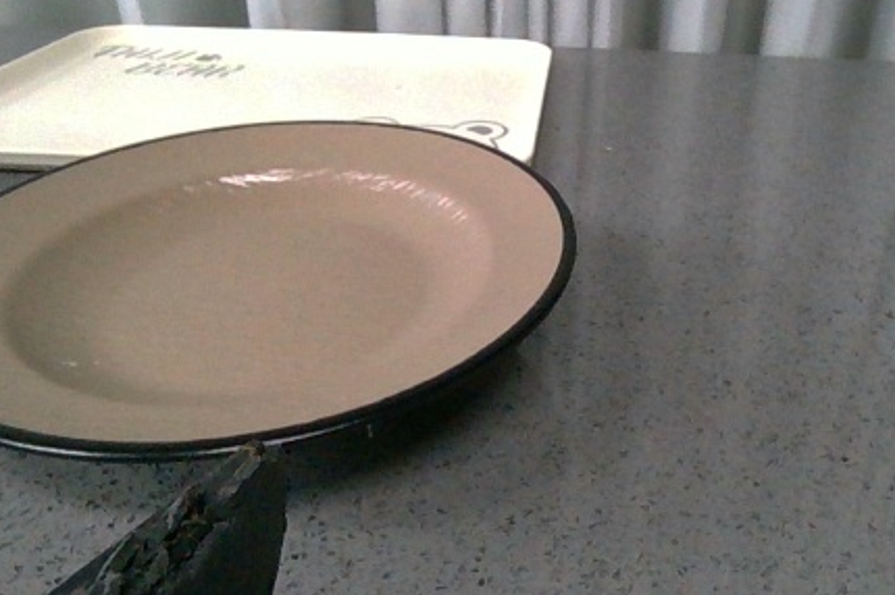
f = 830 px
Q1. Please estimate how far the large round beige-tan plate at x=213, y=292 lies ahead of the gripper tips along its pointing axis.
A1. about 19.5 centimeters

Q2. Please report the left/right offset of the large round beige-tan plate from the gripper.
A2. left: 13.1 centimeters

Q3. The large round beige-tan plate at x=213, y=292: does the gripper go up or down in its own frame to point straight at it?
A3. down

